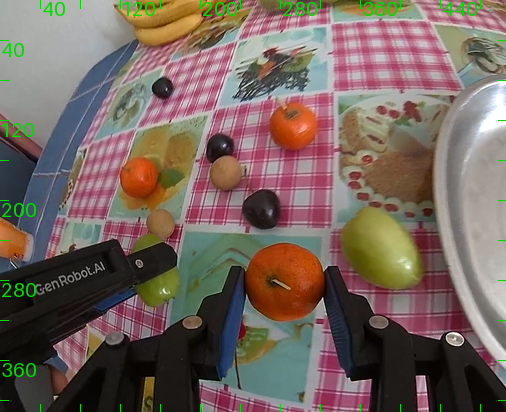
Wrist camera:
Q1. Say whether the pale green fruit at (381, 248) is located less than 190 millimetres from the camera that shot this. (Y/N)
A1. Y

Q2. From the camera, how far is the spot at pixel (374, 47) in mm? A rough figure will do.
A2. 212

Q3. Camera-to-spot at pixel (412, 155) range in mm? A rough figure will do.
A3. 162

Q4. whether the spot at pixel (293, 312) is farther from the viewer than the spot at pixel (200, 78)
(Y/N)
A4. N

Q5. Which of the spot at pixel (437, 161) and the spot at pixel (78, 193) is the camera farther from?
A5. spot at pixel (78, 193)

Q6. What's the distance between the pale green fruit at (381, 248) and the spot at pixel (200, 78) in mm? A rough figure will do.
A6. 287

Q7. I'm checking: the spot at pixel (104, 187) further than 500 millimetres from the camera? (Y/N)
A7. N

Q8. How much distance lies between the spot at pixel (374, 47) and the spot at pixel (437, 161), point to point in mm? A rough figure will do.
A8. 165

